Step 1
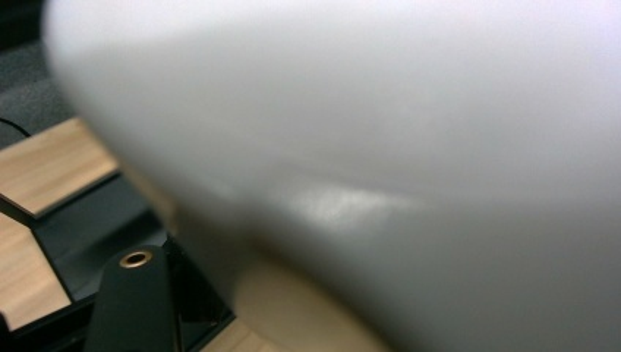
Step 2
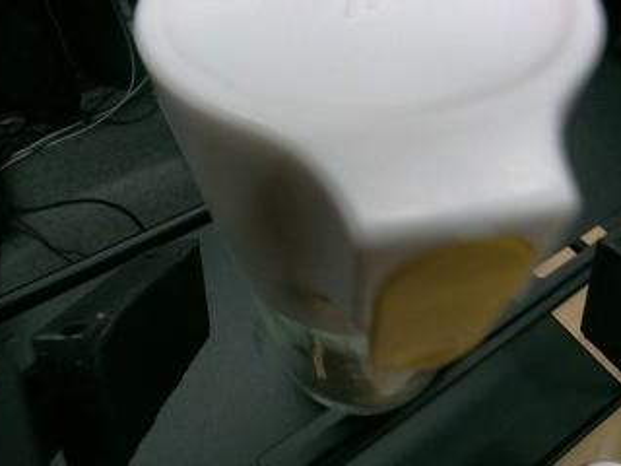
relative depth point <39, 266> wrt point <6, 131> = -39.1 cm
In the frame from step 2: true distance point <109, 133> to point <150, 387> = 192.1 cm
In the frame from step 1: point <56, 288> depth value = 27.7 cm
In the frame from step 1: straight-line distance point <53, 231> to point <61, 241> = 1.6 cm
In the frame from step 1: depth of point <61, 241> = 29.9 cm
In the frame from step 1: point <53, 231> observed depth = 30.4 cm
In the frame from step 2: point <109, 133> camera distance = 177.8 cm
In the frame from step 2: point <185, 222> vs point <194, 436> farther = point <185, 222>
